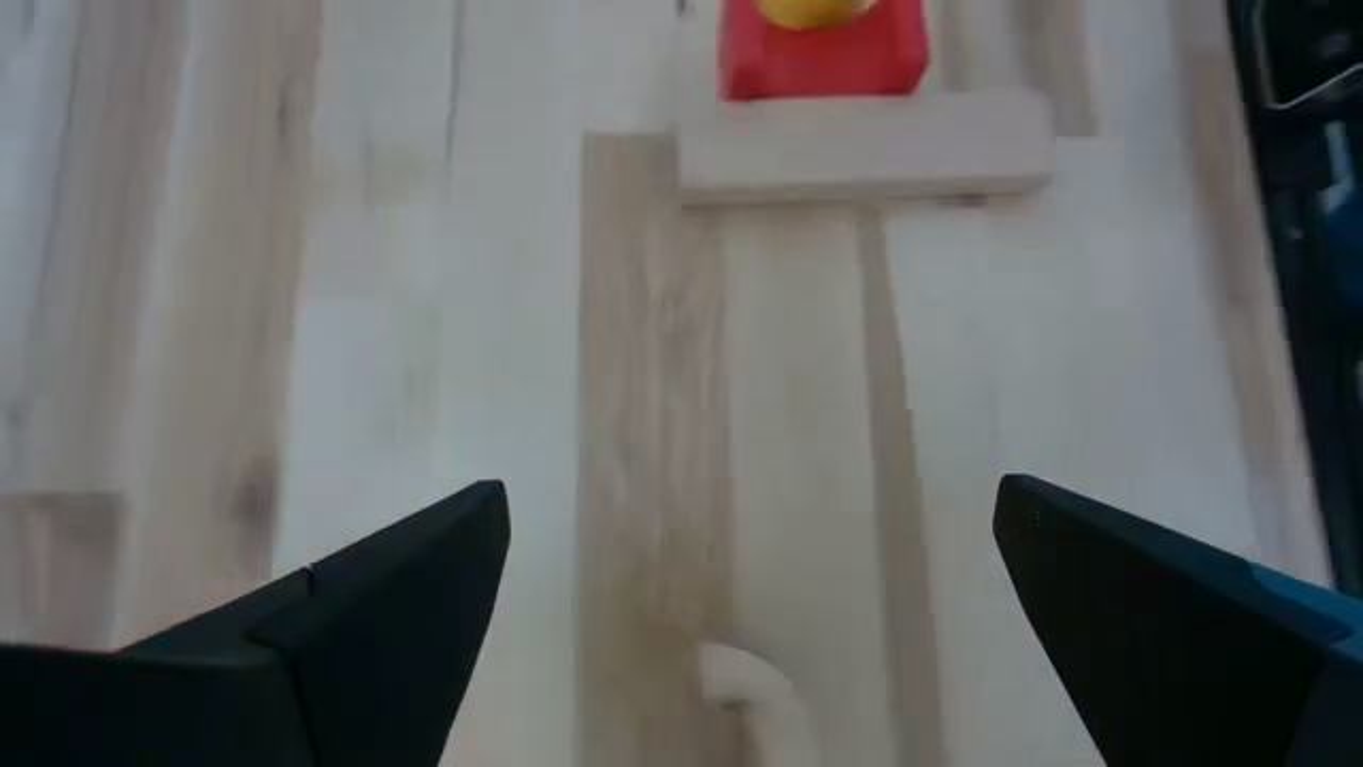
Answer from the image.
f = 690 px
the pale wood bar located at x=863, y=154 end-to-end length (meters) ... 0.12
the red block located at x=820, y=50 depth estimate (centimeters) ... 22
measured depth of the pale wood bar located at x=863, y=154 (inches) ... 9
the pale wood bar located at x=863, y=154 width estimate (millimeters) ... 31
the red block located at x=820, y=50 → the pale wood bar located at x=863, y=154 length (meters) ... 0.04
